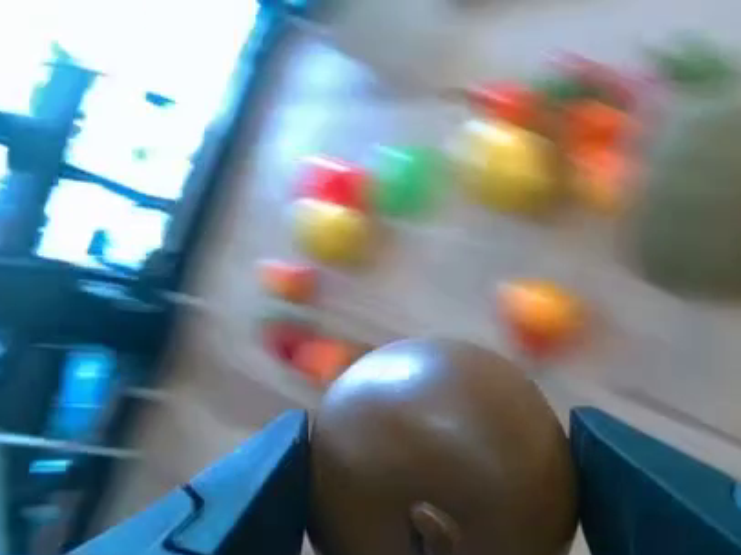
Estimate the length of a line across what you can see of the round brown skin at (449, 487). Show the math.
Real span ≈ 4.2 cm
Edge pixels: (313, 487), (575, 487)
Span in pixels = 575 − 313 = 262 px
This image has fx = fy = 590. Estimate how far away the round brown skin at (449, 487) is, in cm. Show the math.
Depth = focal length × real span / span in pixels = 590 × 4.2 / 262 = 9.5 cm
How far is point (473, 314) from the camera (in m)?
0.310
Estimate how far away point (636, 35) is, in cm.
28.2
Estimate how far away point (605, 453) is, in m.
0.087
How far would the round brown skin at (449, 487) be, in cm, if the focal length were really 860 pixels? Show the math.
Depth = focal length × real span / span in pixels = 860 × 4.2 / 262 = 13.8 cm
